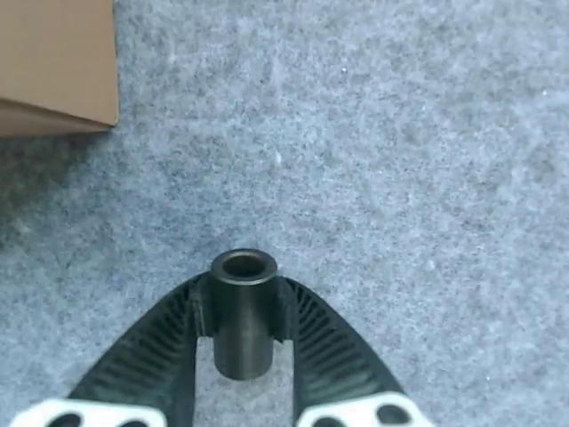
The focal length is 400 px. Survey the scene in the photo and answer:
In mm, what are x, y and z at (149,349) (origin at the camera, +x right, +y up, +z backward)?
(-28, -32, -91)

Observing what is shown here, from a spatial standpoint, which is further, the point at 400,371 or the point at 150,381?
the point at 400,371

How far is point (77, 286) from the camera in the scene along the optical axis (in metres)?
0.138

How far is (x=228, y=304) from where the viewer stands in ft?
0.352

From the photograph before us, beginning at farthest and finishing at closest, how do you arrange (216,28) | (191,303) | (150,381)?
(216,28) > (191,303) > (150,381)

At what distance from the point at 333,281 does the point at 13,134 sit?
113 millimetres

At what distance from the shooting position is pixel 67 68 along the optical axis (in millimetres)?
104

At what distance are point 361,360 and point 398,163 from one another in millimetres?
66

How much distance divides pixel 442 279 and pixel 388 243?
0.070 ft

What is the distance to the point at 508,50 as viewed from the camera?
126 millimetres

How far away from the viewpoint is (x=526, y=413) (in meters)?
0.136

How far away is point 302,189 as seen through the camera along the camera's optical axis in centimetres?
13.2

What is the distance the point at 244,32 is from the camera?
12.9 cm

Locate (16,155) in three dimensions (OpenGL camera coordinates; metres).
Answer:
(-0.087, 0.017, -0.135)

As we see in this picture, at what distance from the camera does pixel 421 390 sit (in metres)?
0.137

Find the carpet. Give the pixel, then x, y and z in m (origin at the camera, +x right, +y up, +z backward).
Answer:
(399,133), at (0.039, 0.024, -0.129)

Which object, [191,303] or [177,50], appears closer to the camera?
[191,303]

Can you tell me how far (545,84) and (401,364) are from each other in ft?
0.330
